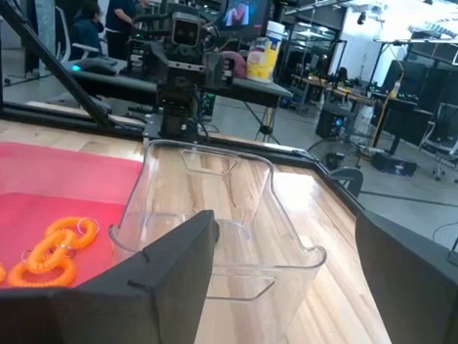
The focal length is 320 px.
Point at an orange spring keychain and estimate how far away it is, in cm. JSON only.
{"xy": [40, 262], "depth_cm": 29.8}
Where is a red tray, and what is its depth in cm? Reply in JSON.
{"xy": [22, 186], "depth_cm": 41.4}
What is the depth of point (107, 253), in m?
0.35
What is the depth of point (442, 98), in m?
4.35
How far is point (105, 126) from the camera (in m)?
0.69
